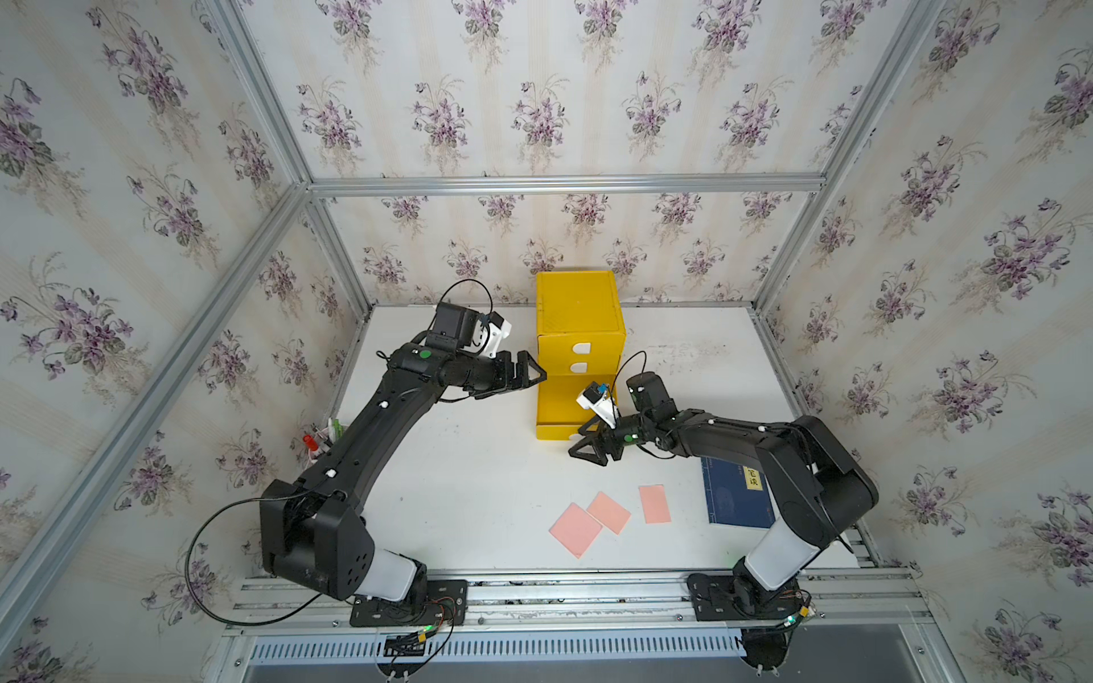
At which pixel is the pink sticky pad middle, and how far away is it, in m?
(612, 515), 0.863 m
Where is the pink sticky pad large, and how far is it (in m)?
(577, 530), 0.838 m
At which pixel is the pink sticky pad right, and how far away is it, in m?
(654, 505), 0.868 m
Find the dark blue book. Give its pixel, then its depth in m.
(731, 502), 0.860 m
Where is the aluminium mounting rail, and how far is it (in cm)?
(501, 604), 75.8 cm
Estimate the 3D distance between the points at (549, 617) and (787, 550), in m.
0.424
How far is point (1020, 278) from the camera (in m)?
0.626
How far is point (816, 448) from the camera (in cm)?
52.3
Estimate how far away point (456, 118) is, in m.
0.878
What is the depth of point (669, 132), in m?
0.903
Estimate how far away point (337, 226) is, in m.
1.054
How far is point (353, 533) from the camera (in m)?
0.426
